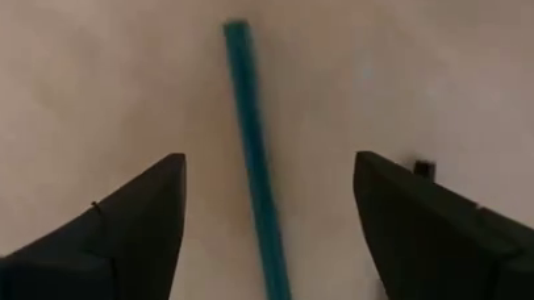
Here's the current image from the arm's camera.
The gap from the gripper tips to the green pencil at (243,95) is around 29 mm.
